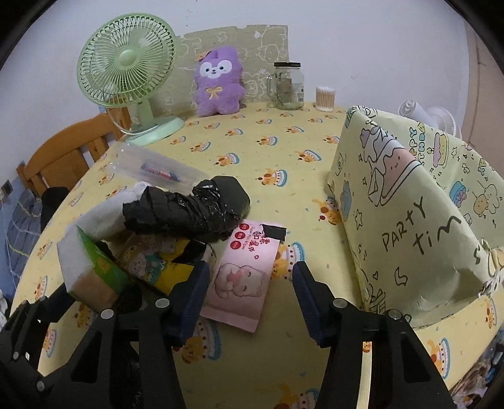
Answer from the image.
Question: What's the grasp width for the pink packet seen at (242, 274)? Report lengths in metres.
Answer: 0.041 m.

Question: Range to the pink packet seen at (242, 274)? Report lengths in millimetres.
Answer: 132 mm.

